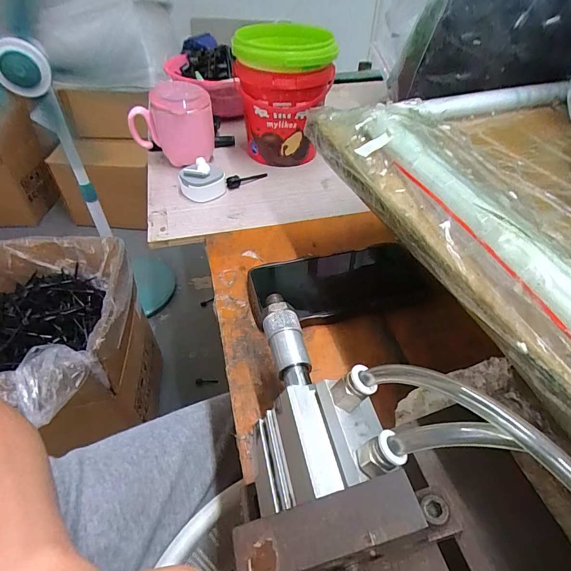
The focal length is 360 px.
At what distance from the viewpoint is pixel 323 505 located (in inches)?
5.36

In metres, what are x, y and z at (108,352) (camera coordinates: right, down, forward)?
(-0.312, 0.118, 0.637)

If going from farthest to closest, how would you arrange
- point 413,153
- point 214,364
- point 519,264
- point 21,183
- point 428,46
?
1. point 21,183
2. point 214,364
3. point 428,46
4. point 413,153
5. point 519,264

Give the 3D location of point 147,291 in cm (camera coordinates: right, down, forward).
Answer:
(-51.8, 2.4, 135.8)

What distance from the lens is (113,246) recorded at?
81.8cm

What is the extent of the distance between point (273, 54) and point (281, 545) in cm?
46.6

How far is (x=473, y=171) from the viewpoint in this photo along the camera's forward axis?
0.754 feet

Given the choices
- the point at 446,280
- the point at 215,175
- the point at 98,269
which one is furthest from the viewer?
the point at 98,269

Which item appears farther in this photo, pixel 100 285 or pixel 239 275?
pixel 100 285

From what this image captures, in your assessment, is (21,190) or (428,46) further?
(21,190)

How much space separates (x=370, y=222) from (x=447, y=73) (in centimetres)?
16.6

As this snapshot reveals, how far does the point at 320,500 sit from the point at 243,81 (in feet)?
1.583

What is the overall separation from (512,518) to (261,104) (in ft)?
1.554

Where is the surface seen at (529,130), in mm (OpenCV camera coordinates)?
(199, -126, 295)

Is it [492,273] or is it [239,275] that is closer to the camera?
[492,273]

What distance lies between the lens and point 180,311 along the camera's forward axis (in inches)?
50.39

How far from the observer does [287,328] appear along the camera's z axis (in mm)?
229

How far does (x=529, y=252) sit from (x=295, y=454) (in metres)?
0.138

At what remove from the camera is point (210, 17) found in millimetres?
1235

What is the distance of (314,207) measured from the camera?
0.453m

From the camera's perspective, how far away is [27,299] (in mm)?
789

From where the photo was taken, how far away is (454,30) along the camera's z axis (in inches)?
13.38

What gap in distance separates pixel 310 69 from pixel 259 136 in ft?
0.360
